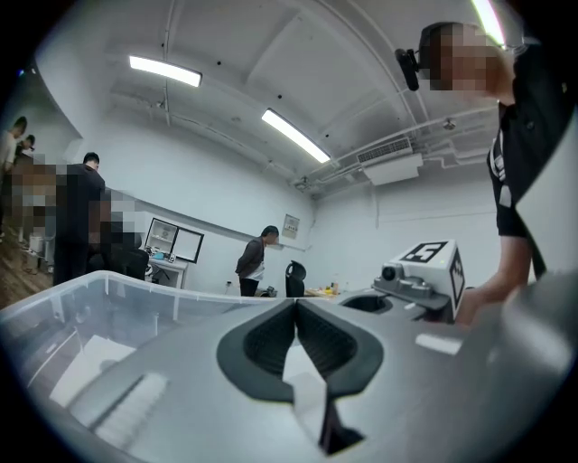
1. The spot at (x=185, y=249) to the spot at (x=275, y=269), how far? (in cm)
approximately 195.2 cm
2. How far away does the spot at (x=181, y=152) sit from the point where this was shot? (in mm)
approximately 1956 mm
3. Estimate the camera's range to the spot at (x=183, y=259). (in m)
approximately 1.572 m
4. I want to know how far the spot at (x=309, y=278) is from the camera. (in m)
approximately 3.172 m
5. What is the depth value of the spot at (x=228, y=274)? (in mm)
approximately 2493 mm
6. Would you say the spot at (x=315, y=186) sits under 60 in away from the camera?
no
